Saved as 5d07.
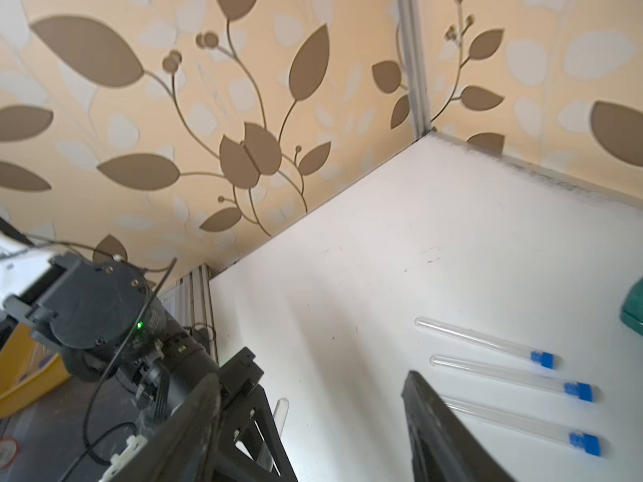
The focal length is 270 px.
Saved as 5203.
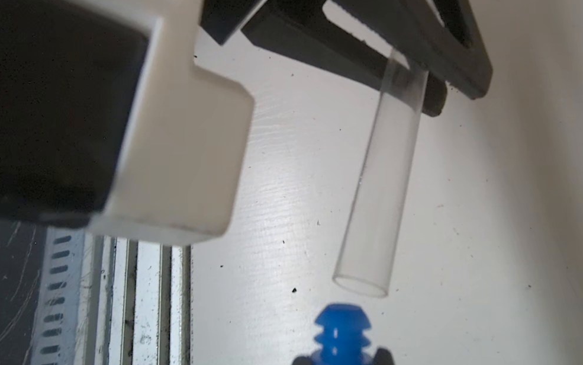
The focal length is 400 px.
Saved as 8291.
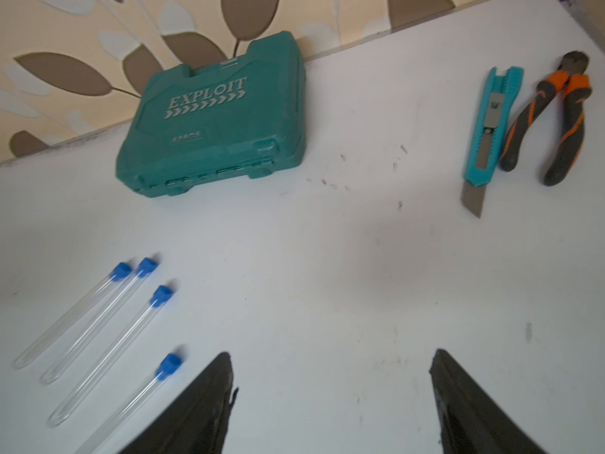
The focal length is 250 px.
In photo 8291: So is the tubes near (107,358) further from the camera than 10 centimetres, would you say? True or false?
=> true
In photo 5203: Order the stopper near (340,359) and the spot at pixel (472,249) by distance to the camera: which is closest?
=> The nearer one is the stopper near (340,359).
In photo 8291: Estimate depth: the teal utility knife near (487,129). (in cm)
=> I'd say 25.0 centimetres.
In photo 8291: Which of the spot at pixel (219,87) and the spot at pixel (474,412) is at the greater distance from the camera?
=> The farther one is the spot at pixel (219,87).
